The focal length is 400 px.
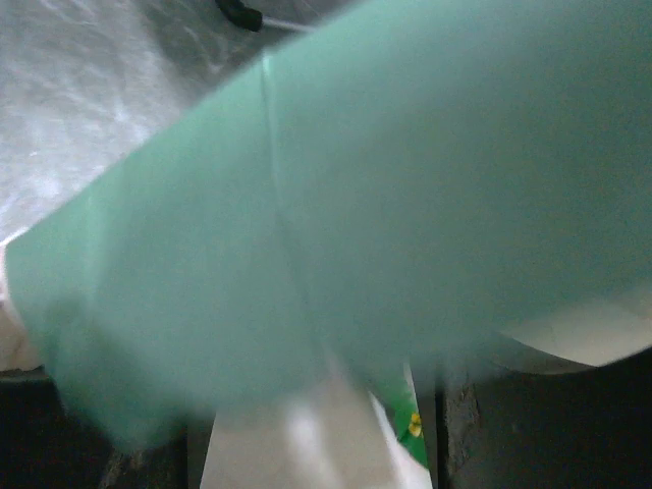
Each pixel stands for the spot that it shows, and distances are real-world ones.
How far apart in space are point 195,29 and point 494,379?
0.201 meters

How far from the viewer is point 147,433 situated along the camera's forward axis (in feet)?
0.264

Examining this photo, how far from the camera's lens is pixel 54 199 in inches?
5.51

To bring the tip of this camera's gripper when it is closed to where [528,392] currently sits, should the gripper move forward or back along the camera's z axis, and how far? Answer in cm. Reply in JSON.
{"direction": "back", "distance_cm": 9.4}

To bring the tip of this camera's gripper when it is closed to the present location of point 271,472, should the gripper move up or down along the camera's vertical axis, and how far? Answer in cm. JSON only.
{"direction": "down", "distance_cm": 8.2}

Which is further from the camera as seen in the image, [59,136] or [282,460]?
[282,460]

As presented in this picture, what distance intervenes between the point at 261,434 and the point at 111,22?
7.30 inches

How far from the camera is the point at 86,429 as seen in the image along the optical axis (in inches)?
2.38

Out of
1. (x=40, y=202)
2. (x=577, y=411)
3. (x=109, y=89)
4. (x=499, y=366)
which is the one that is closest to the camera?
(x=577, y=411)

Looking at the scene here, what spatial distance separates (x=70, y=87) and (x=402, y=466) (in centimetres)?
24.0

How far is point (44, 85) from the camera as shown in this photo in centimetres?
14.5

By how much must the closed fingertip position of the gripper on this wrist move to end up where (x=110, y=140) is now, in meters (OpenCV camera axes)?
(-0.085, -0.057, 0.007)

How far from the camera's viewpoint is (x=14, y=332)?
12.5 cm

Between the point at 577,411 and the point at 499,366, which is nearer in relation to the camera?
the point at 577,411

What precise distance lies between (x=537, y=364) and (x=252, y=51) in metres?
0.204

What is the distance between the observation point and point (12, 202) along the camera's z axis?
13.2 cm

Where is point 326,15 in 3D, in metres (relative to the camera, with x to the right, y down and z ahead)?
(-0.005, -0.146, 0.257)

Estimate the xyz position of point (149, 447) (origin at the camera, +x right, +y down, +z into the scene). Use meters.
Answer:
(-0.038, 0.042, 0.081)

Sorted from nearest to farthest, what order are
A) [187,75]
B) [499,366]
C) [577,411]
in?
[577,411], [499,366], [187,75]

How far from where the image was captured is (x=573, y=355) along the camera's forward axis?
9.20 inches

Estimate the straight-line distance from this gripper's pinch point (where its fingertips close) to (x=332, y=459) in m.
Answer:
0.098

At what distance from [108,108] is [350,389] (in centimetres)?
17.1

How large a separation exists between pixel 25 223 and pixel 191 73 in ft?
0.316

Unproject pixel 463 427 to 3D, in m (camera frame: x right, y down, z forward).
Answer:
(0.027, 0.039, 0.083)

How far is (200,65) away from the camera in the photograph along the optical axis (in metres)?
0.190

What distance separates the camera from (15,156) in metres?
0.135

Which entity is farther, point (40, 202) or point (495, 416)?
point (40, 202)
